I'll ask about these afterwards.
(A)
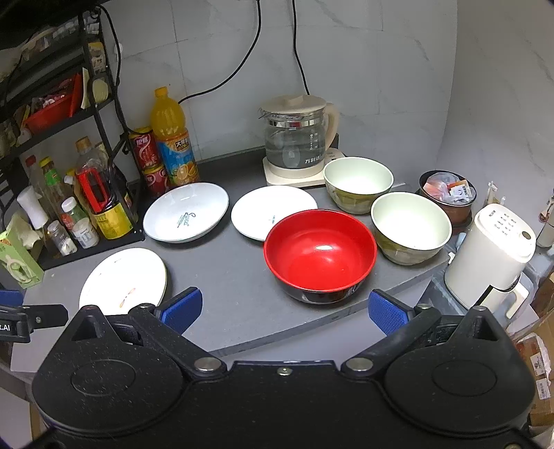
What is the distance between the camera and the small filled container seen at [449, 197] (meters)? About 0.735 m
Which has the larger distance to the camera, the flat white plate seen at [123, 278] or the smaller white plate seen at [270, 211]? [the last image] The smaller white plate
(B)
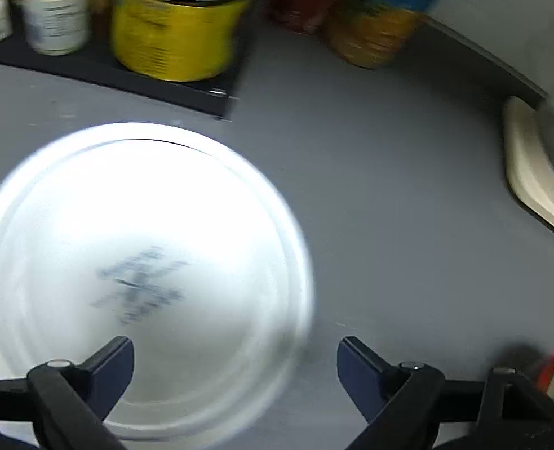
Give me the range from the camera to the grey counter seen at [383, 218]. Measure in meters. About 0.342 m
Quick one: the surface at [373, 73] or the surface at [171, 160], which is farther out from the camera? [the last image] The surface at [373, 73]
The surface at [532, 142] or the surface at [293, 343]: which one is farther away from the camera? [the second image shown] The surface at [532, 142]
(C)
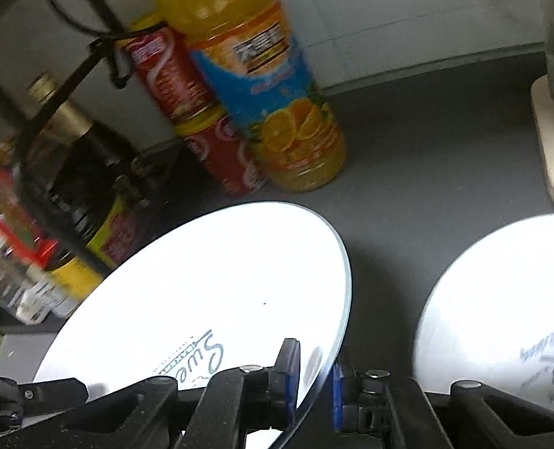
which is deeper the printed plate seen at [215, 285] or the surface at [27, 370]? The surface at [27, 370]
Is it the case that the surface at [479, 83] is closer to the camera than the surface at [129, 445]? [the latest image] Nope
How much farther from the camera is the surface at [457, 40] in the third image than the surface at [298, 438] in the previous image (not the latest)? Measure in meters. 0.071 m
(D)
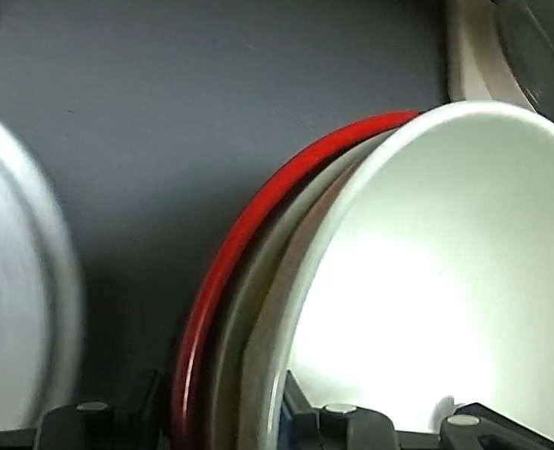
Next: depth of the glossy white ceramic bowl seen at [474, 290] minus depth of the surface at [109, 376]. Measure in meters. About -0.043 m
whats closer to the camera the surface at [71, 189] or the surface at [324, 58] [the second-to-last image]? The surface at [71, 189]
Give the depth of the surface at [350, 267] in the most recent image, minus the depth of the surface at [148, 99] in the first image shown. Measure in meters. -0.332 m
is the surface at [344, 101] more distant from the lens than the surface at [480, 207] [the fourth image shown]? Yep
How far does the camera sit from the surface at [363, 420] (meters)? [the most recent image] About 0.096 m
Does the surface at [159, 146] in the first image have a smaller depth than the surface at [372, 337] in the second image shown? Nope
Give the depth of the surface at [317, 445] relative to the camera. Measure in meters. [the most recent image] About 0.098 m
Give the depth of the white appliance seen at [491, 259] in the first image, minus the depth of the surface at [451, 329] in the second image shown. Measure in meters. 0.133 m
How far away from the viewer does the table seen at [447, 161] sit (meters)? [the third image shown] About 0.323 m
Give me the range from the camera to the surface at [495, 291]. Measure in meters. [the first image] About 0.468 m
